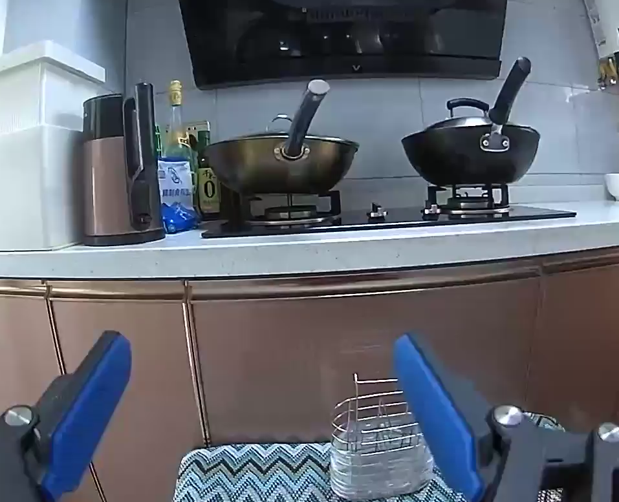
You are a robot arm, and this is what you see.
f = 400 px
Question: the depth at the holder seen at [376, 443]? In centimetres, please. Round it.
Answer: The depth is 46 centimetres.

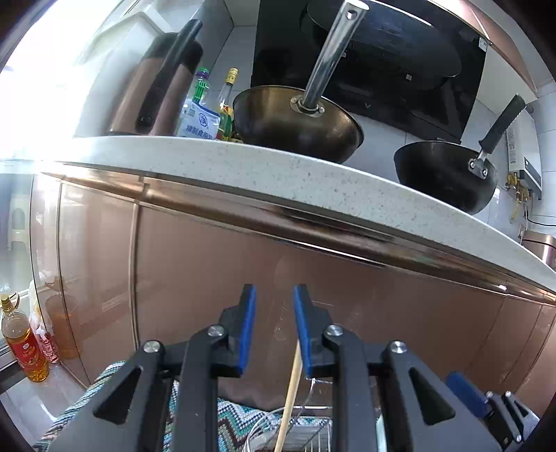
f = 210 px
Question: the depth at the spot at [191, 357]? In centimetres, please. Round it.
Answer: The depth is 6 centimetres.

